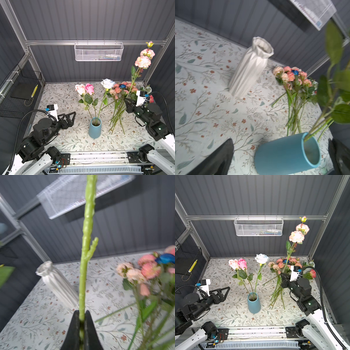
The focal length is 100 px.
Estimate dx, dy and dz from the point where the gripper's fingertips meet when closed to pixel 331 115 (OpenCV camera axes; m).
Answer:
(0.095, -0.008, 0.050)

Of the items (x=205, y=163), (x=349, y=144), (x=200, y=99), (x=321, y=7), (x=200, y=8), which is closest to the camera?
(x=205, y=163)

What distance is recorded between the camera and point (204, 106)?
37.6 cm

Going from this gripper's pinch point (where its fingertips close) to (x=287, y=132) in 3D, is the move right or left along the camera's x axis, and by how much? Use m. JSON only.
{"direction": "right", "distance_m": 0.108}

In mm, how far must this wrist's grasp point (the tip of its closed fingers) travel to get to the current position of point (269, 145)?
253

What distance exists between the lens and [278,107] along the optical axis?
0.530 meters

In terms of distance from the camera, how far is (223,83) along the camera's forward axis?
17.93 inches

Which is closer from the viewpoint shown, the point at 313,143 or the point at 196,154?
the point at 313,143

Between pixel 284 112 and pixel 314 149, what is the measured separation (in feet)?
0.979

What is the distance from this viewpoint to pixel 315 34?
0.654 m

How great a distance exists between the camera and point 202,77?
0.427 meters

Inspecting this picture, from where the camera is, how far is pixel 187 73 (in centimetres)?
41.0

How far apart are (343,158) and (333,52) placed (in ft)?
0.398

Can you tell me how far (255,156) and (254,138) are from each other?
59 mm

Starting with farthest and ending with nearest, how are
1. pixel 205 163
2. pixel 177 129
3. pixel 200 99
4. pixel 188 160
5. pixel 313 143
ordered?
1. pixel 200 99
2. pixel 177 129
3. pixel 188 160
4. pixel 313 143
5. pixel 205 163

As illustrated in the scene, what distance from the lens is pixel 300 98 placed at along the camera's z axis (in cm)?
67.4

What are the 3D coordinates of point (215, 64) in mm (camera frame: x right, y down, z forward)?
(-200, -94, 487)

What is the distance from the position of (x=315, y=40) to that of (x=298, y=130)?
623 mm

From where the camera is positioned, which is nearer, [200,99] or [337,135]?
[200,99]

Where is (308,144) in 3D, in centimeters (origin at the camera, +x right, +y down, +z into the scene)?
(12.7, 14.8, 25.3)

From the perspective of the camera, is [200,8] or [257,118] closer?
[257,118]

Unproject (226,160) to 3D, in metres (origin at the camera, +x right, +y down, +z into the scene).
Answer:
(-0.029, 0.057, 0.090)

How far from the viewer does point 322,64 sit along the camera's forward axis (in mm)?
845

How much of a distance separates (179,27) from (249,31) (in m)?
0.308

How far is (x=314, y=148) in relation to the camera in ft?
0.785

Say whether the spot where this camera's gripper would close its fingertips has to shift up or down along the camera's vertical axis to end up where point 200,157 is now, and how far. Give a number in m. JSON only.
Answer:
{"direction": "down", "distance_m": 0.128}

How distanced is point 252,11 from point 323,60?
700 millimetres
